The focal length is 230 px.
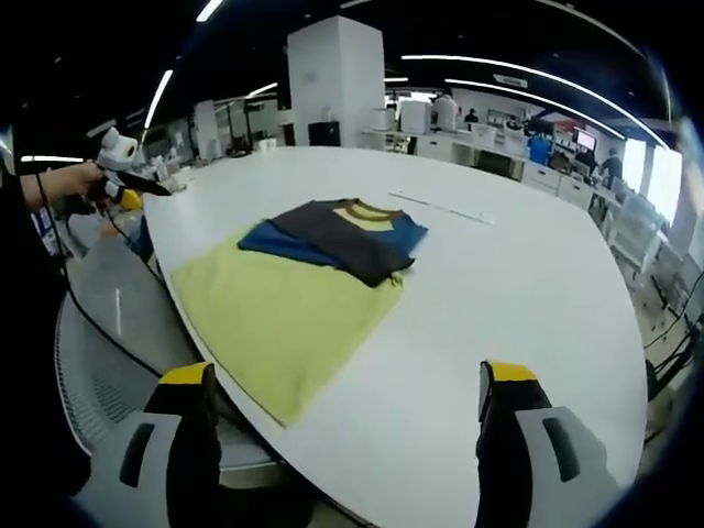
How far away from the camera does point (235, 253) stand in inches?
16.10

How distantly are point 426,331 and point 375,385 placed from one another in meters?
0.090

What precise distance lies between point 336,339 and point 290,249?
20.7cm

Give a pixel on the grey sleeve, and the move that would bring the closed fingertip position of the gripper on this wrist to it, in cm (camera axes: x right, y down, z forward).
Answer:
(347, 237), offset (-1.2, -10.6, 29.4)

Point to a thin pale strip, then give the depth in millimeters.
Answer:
(446, 207), 542 millimeters

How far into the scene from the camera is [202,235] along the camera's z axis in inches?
19.25

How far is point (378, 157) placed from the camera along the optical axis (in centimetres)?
103.8

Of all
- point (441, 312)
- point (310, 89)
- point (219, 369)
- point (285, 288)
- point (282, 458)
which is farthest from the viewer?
point (310, 89)

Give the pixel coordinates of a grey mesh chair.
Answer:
(90, 369)

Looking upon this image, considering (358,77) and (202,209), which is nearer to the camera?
(202,209)

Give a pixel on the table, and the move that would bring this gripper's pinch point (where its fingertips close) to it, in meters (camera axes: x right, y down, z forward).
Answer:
(517,297), offset (0.244, -0.006, 0.152)

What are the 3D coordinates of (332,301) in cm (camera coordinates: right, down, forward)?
(-1.9, 4.8, 30.3)

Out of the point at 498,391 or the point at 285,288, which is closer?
the point at 498,391

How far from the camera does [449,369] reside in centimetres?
21.2

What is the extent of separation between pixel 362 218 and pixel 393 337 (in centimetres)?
29.9

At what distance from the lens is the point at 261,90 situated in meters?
4.652

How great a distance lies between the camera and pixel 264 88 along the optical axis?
4.628 metres

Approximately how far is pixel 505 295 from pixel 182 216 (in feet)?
2.899

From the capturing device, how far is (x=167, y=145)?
3946 mm

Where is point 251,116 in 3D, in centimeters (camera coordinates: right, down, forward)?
(-256.6, -397.9, 491.2)

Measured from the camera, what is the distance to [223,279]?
348 millimetres
